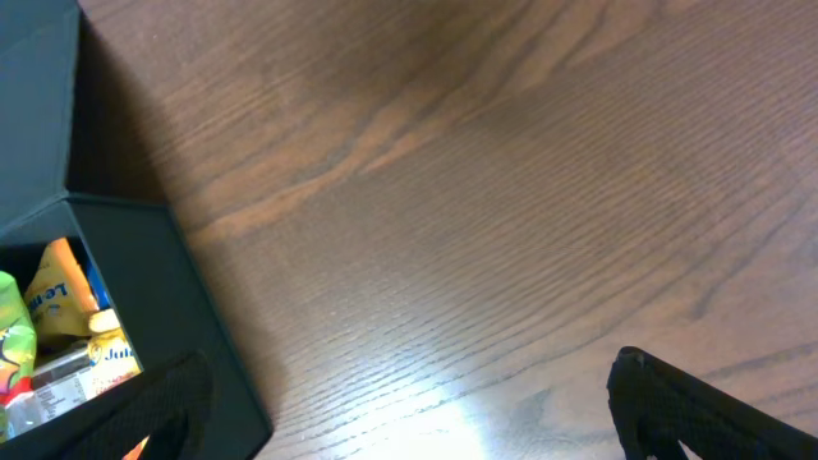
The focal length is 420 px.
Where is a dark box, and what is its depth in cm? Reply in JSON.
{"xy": [125, 230], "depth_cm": 24.9}
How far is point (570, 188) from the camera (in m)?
0.269
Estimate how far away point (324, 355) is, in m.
0.285
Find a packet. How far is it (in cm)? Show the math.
Pixel: (60, 300)
Opposite edges: (43, 255), (73, 337)
Size in pixels = sqrt((73 - 43)^2 + (337 - 255)^2) = 87 px
True size: about 5.5 cm
Depth = focal length * true size / size in pixels = 420 * 5.5 / 87 = 26.6 cm
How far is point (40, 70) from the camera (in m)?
0.285
